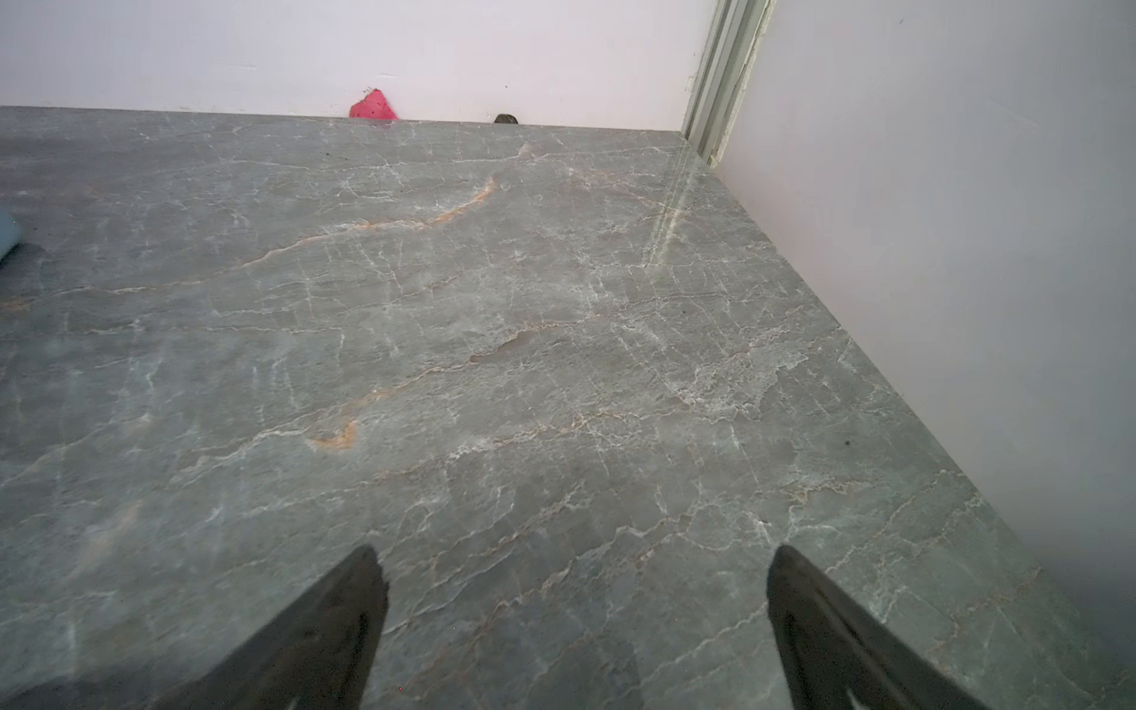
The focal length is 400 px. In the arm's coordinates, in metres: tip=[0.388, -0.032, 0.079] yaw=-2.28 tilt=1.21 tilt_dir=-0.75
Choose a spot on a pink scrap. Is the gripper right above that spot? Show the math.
Pink scrap: at (373, 110)
Spot straight below the gripper: (551, 627)
Gap right in the image ~ -0.174 m
Gap up in the image ~ 0.352 m
Image right, in the arm's axes = (cos(yaw), sin(yaw)) = (cos(-2.28), sin(-2.28)) = (-0.651, -0.759)
Image up, in the arm's axes = (-sin(yaw), cos(yaw)) = (0.759, -0.651)
Move = gap right * image right + gap up * image up = -0.174 * (-0.651, -0.759) + 0.352 * (0.759, -0.651) = (0.380, -0.097) m
Goal = tip + move = (0.388, -0.032) + (0.380, -0.097) = (0.768, -0.129) m
Distance to move = sqrt(0.380**2 + (-0.097)**2) = 0.392 m
Lined up (within 0.02 m)? 0.392 >= 0.02, so no
